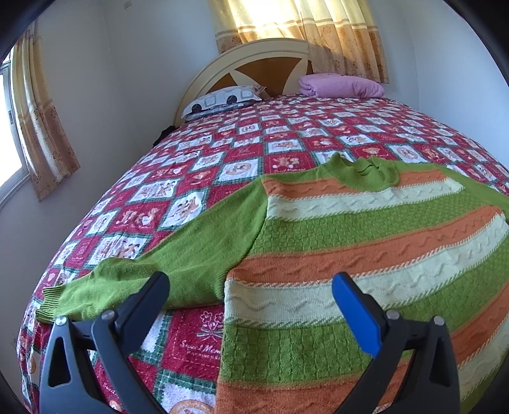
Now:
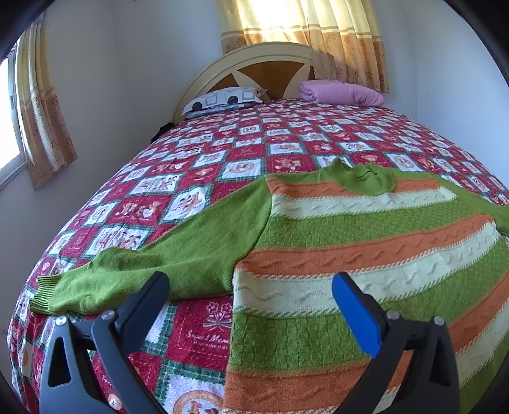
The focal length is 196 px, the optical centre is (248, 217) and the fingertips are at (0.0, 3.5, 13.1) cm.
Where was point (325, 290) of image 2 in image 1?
[322, 298]
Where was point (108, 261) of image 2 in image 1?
[107, 271]
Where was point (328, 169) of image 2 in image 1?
[327, 165]
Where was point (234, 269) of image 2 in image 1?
[226, 279]
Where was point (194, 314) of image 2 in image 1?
[188, 323]
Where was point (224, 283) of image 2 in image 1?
[216, 292]
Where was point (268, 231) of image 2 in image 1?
[263, 235]
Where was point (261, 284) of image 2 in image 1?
[254, 293]
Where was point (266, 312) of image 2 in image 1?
[258, 322]
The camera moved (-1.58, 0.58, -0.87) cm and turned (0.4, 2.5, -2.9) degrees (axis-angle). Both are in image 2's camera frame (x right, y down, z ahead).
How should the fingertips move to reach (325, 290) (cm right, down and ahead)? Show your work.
In image 1: (322, 298)
Lens distortion: noticeable, but triangulation still works here
Corrected for the turn = (322, 298) rotated by (-0.4, -2.5, 2.9) degrees = (308, 302)
Disparity in x = 308 - 325 = -17 px
Pixels from centre = 308 - 248 = 60 px
Depth = (focal length * move right - pixels from centre * move ahead) / disparity = (196 * (-1.58) - 60 * (-0.87)) / (-17) = (-309.68 - (-52.2)) / (-17) = -257.48 / (-17) = 15.1 cm
Right of the camera ≈ 6.7 cm
Down from the camera ≈ 6.4 cm
Offset = (right, down, depth) - fingertips = (6.7, 6.4, 15.1) - (0.0, 3.5, 13.1) = (6.7, 2.9, 2.0) cm
Is that point where the fingertips would close? no
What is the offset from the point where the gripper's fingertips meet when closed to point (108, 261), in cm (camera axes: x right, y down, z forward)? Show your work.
In image 1: (107, 271)
Lens distortion: too large to triangulate
Depth by eye ≈ 19.6 cm
Right of the camera ≈ -17.6 cm
Down from the camera ≈ 5.6 cm
Offset = (right, down, depth) - fingertips = (-17.6, 5.6, 19.6) - (0.0, 3.5, 13.1) = (-17.6, 2.1, 6.5) cm
Is that point where the fingertips would close? no
